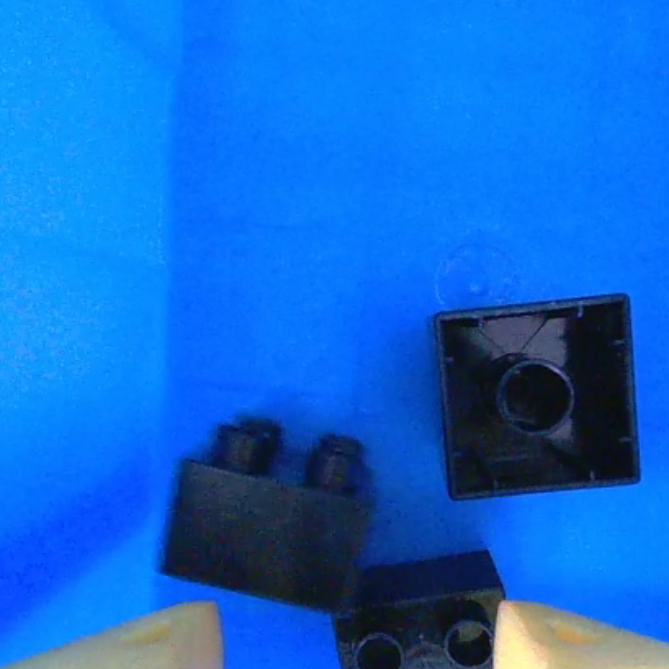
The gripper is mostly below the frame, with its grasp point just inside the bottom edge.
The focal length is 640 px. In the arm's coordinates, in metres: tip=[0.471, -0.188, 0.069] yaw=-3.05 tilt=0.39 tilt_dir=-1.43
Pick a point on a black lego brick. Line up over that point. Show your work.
Black lego brick: pixel (537, 377)
Where the gripper would land: (358, 590)
Gap right in the image: about 0.030 m
Gap up in the image: about 0.036 m
Image right, in the arm's axes = (cos(yaw), sin(yaw)) = (cos(-3.05), sin(-3.05)) = (-0.996, -0.091)
Image up, in the arm's axes = (-sin(yaw), cos(yaw)) = (0.091, -0.996)
Move = gap right * image right + gap up * image up = 0.030 * (-0.996, -0.091) + 0.036 * (0.091, -0.996) = (-0.027, -0.039) m
Target = tip + move = (0.471, -0.188) + (-0.027, -0.039) = (0.444, -0.227) m
Distance to move = sqrt((-0.027)^2 + (-0.039)^2) = 0.047 m
Lined up before moving (within 0.02 m)? 0.047 >= 0.02, so no
